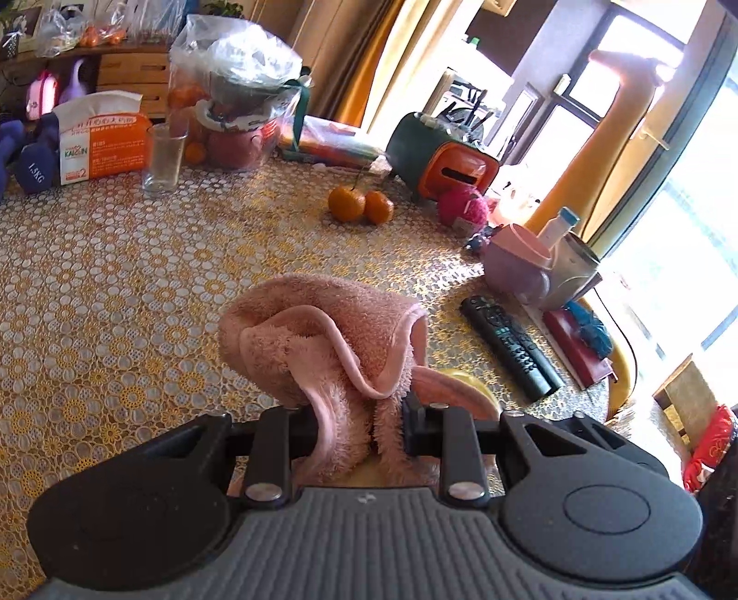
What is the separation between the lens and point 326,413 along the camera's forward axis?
103mm

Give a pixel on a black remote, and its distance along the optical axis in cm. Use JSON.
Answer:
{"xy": [508, 351], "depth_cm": 39.4}

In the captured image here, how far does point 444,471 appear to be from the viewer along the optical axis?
0.219 feet

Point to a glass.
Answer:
(162,157)

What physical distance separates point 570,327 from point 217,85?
2.089ft

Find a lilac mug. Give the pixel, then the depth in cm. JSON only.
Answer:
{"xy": [521, 268], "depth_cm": 45.6}

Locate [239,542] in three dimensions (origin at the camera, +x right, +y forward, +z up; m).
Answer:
(-0.021, 0.045, -0.040)

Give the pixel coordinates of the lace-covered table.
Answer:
(116, 286)

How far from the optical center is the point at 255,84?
356mm

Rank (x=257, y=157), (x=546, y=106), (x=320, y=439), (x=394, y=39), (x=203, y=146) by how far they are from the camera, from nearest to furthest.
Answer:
(x=320, y=439) → (x=203, y=146) → (x=257, y=157) → (x=394, y=39) → (x=546, y=106)

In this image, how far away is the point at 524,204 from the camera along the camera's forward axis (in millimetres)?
2377

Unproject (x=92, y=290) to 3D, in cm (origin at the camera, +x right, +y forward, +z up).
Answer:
(-23.8, 23.1, 1.5)

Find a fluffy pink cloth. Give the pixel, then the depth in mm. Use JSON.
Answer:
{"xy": [323, 337], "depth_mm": 127}

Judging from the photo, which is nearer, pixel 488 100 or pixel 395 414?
pixel 395 414

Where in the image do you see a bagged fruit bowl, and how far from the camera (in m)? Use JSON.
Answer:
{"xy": [231, 93], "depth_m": 0.359}

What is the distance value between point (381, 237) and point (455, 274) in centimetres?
12.3

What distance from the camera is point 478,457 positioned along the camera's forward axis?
0.071 meters

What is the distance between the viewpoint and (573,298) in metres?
0.533

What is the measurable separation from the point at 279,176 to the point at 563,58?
2735mm

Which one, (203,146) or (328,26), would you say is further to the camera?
(328,26)

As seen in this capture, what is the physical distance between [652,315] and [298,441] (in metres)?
2.920

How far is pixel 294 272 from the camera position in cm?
35.7

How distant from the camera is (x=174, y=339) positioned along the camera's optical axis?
24.3 cm
